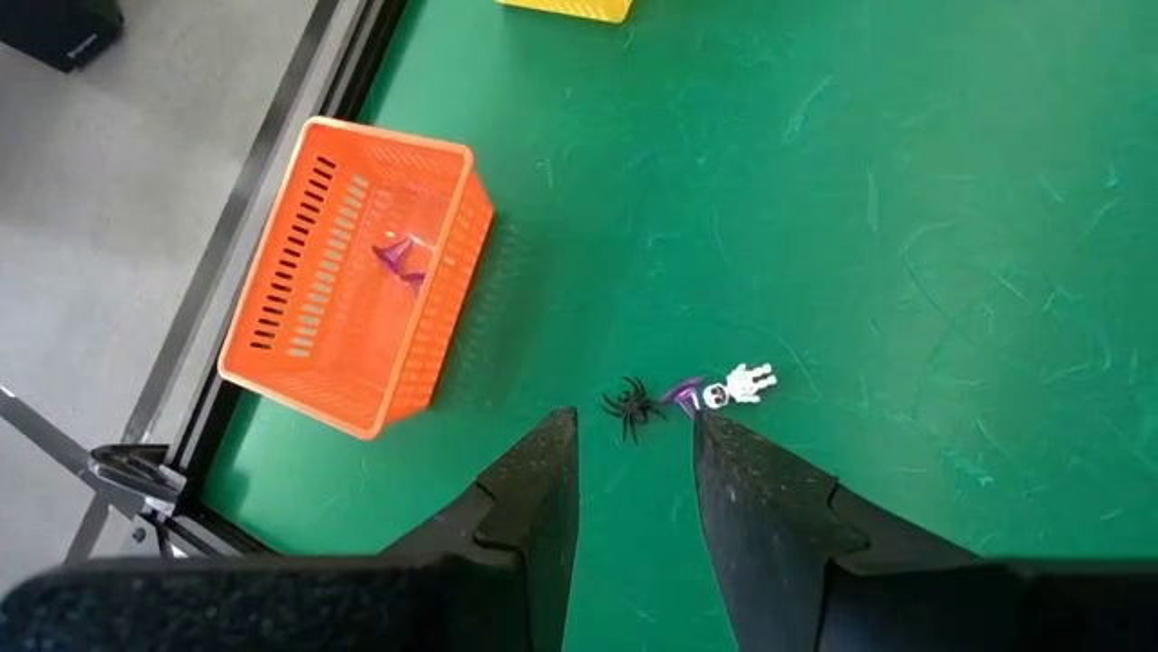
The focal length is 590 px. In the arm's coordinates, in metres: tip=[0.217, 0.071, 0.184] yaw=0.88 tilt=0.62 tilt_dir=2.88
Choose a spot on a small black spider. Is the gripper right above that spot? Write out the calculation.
Small black spider: at (634, 406)
Where the gripper would land: (716, 445)
Gap right in the image: about -0.041 m
Gap up in the image: about 0.020 m
Image right, in the arm's axes = (cos(yaw), sin(yaw)) = (cos(0.88), sin(0.88)) = (0.637, 0.771)
Image up, in the arm's axes = (-sin(yaw), cos(yaw)) = (-0.771, 0.637)
Move = gap right * image right + gap up * image up = -0.041 * (0.637, 0.771) + 0.020 * (-0.771, 0.637) = (-0.042, -0.019) m
New position = tip + move = (0.217, 0.071) + (-0.042, -0.019) = (0.175, 0.052) m
Length of the move = sqrt((-0.042)^2 + (-0.019)^2) = 0.046 m
Lined up (within 0.02 m)? 0.046 >= 0.02, so no
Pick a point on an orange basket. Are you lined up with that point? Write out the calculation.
Orange basket: at (380, 218)
Where the gripper would land: (716, 445)
Gap right in the image: about -0.196 m
Gap up in the image: about 0.140 m
Image right, in the arm's axes = (cos(yaw), sin(yaw)) = (cos(0.88), sin(0.88)) = (0.637, 0.771)
Image up, in the arm's axes = (-sin(yaw), cos(yaw)) = (-0.771, 0.637)
Move = gap right * image right + gap up * image up = -0.196 * (0.637, 0.771) + 0.140 * (-0.771, 0.637) = (-0.233, -0.062) m
New position = tip + move = (0.217, 0.071) + (-0.233, -0.062) = (-0.016, 0.009) m
Length of the move = sqrt((-0.233)^2 + (-0.062)^2) = 0.241 m
Lined up (within 0.02 m)? 0.241 >= 0.02, so no
